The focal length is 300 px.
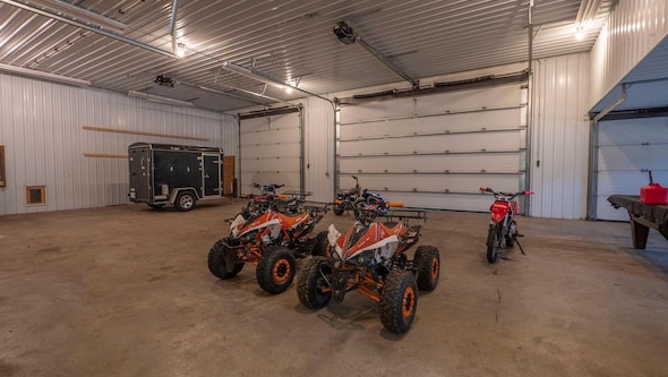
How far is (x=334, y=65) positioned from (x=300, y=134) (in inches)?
165

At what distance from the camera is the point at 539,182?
8.16 m

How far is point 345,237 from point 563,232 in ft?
18.6

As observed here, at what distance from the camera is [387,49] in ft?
24.2

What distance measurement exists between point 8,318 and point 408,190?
359 inches

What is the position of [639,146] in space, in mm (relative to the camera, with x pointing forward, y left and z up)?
(7195, -7194, 995)

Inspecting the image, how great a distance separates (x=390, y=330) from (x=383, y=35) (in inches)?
245

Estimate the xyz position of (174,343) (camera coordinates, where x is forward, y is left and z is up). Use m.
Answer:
(2.30, 1.20, -1.17)

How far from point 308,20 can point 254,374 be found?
20.0ft

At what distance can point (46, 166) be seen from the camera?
368 inches

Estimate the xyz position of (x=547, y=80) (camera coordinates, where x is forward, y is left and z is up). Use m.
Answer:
(7.92, -5.57, 2.82)

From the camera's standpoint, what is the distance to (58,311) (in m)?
2.81

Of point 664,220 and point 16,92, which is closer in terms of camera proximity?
point 664,220

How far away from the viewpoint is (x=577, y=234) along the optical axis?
19.5ft

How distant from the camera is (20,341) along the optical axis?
2.32 metres

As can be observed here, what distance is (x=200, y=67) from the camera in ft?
28.3

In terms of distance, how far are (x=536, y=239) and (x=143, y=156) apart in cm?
1025

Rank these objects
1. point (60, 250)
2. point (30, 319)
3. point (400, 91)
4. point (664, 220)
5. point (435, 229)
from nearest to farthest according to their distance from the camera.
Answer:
1. point (30, 319)
2. point (664, 220)
3. point (60, 250)
4. point (435, 229)
5. point (400, 91)

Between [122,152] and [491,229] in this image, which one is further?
[122,152]

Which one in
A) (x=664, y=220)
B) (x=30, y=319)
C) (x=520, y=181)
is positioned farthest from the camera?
(x=520, y=181)

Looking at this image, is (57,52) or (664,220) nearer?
(664,220)

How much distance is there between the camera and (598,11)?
551 cm

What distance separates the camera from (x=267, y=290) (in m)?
3.12
